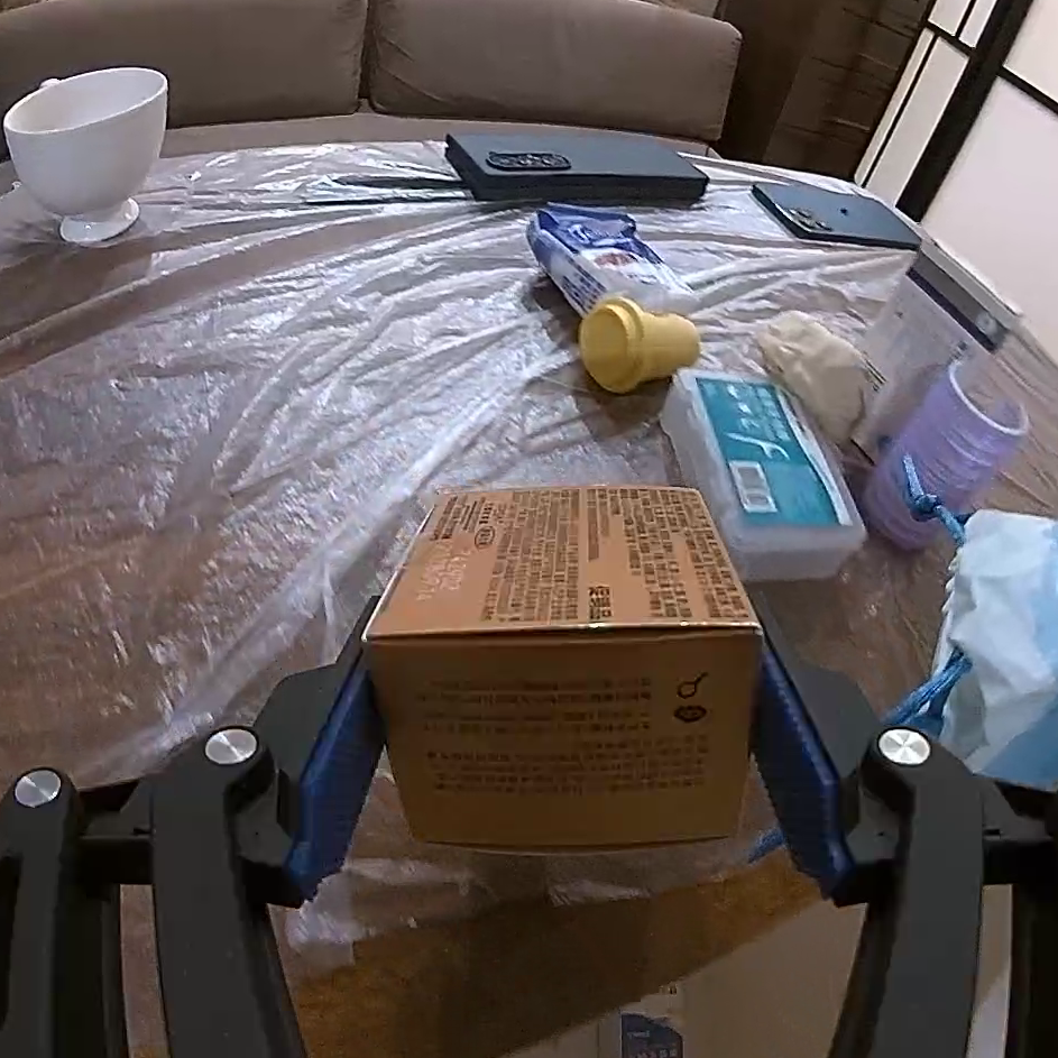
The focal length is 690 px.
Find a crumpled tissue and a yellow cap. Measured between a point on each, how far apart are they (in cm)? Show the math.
Crumpled tissue: at (817, 376), depth ≈ 23.1 cm
Yellow cap: at (634, 342), depth ≈ 24.2 cm
Difference in the image plane ≈ 6.5 cm
Depth difference = 24.2 − 23.1 = 1.1 cm
Distance = √(difference in the image plane² + depth difference²) = √(6.5² + 1.1²) = 6.6 cm
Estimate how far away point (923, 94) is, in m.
1.27
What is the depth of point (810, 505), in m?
0.21
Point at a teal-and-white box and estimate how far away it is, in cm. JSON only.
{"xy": [766, 471], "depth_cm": 21.5}
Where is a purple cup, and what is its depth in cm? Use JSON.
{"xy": [946, 460], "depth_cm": 21.4}
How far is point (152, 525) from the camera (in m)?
0.18
